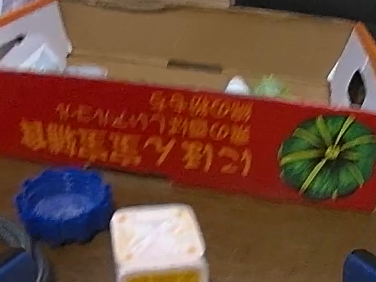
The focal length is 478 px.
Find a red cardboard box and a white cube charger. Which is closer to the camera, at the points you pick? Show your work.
Red cardboard box: at (164, 137), depth ≈ 29.0 cm
White cube charger: at (159, 259), depth ≈ 19.9 cm
Comparison: 19.9 < 29.0
Closer: white cube charger
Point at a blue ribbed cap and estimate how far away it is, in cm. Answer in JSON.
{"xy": [65, 203], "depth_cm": 25.6}
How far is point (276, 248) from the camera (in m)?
0.258
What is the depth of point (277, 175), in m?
0.287
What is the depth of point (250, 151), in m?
0.282
